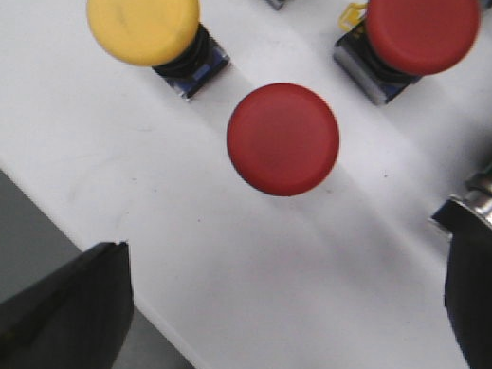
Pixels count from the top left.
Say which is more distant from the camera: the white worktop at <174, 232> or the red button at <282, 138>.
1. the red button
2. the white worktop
2
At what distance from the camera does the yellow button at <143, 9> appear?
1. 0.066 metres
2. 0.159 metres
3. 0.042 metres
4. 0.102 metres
2
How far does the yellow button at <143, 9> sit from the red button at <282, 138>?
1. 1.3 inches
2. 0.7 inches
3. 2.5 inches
3
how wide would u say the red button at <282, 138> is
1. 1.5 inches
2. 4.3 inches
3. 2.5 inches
1
